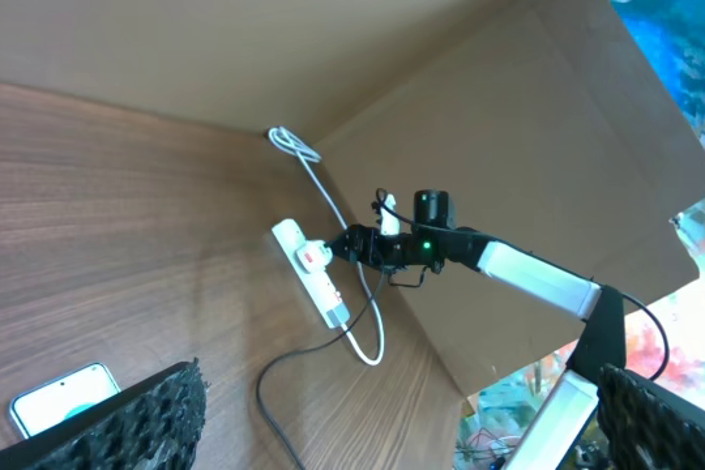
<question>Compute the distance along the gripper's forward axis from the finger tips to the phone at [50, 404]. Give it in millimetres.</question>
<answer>Approx. 150mm</answer>
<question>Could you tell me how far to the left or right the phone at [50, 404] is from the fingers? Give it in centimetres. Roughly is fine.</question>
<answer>Left 26cm</answer>
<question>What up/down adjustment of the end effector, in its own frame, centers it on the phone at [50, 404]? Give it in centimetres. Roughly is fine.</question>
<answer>Down 17cm</answer>
